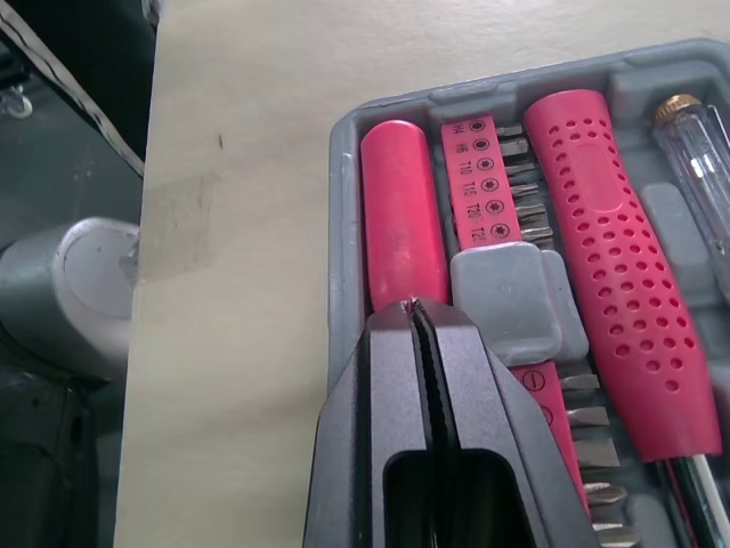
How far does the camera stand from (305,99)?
0.170 metres

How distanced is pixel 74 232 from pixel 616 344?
268 mm

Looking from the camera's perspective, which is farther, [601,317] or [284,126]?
[284,126]

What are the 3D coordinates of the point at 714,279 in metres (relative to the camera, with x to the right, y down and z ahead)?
(0.080, 0.001, 0.104)

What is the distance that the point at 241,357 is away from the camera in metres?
0.125

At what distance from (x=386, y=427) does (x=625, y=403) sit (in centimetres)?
6.3

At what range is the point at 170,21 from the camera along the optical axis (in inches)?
8.52

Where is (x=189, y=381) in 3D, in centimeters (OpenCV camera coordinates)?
(-5.1, 3.0, 12.5)

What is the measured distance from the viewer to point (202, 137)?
0.171 m

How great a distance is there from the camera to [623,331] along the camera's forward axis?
0.319 feet

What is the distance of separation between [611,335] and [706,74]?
0.077 metres

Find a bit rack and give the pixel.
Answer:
(484, 171)

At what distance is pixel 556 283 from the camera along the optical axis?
3.97 inches

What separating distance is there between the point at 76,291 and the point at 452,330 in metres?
0.231

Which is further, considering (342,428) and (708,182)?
(708,182)

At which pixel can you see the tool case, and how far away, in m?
[342, 252], 0.117 m

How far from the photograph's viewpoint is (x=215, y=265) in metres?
0.142

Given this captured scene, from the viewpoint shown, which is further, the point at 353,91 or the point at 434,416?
the point at 353,91

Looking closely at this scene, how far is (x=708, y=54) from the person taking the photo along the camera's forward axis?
0.118m

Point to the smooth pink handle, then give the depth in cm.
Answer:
(402, 217), 11.6 cm
